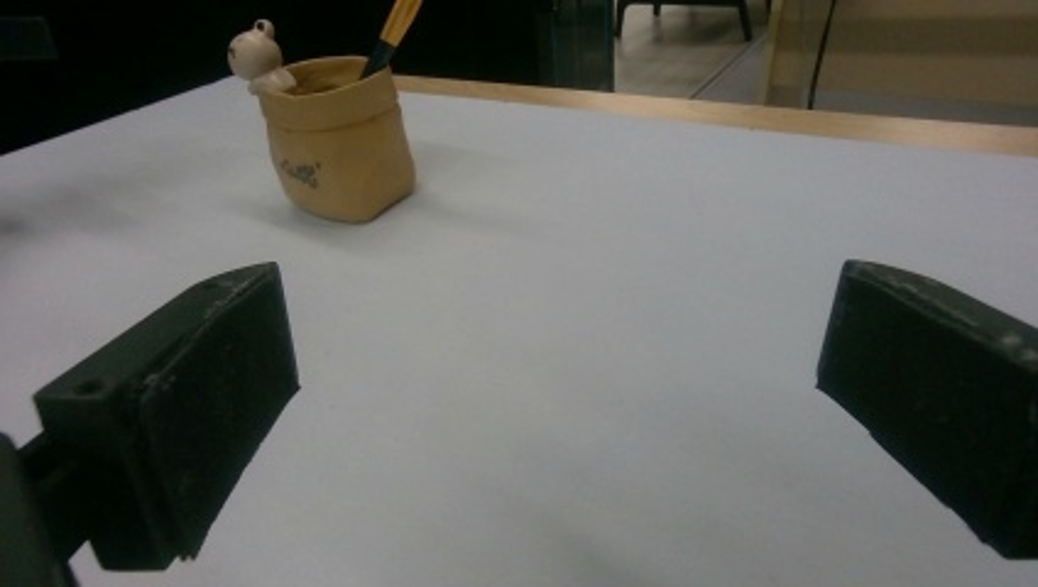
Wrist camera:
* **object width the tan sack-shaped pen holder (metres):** 0.076
